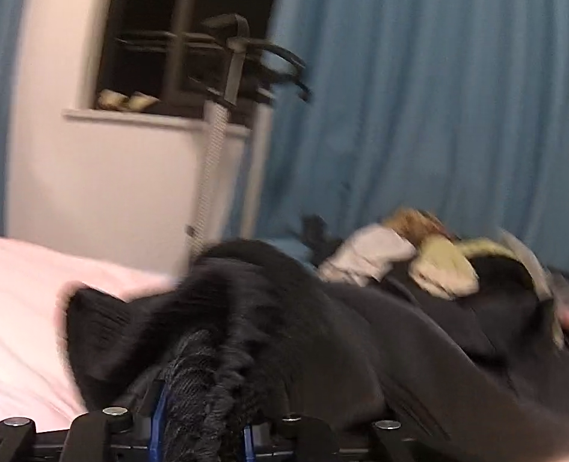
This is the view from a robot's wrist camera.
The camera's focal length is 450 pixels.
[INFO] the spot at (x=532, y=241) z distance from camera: 58 inches
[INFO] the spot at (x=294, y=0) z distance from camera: 51 inches
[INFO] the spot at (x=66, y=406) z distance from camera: 10 inches
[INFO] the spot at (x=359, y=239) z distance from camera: 47 inches
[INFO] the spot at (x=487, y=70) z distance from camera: 55 inches
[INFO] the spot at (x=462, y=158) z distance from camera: 58 inches
